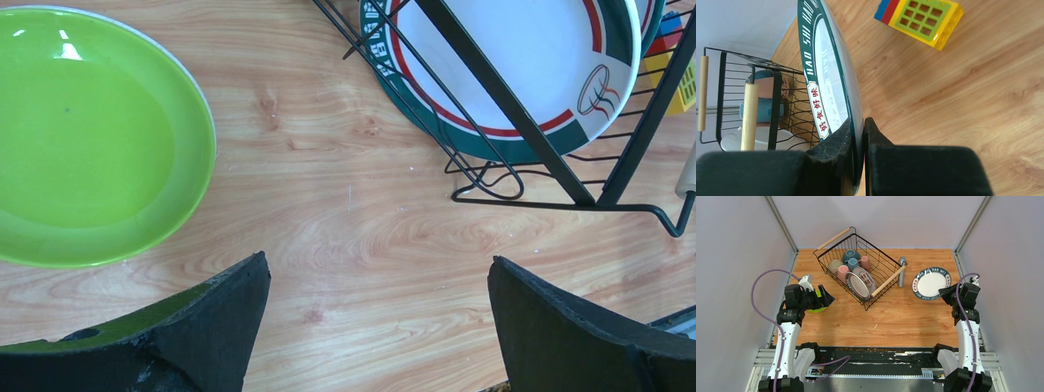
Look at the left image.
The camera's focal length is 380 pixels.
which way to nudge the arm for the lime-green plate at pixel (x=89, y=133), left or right left
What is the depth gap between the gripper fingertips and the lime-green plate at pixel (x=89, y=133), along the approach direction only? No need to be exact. about 11 centimetres
